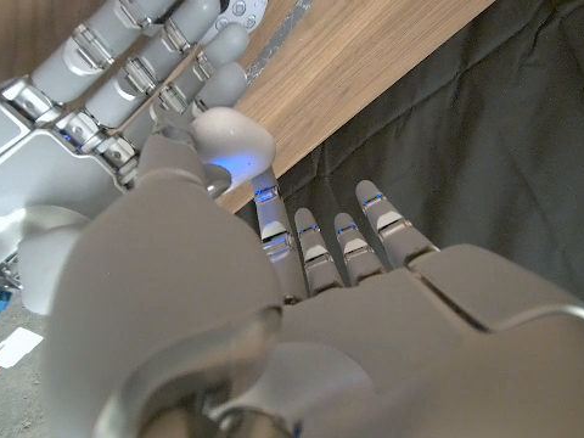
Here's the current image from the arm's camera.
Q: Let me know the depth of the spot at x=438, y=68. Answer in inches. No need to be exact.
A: 17 in.
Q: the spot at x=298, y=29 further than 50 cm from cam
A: Nope.
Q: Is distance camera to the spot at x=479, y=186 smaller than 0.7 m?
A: Yep.
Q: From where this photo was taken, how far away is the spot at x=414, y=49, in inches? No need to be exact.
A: 16 in.
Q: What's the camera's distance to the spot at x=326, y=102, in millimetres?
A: 446 mm.
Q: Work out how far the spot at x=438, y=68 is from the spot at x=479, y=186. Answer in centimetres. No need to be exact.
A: 19 cm.
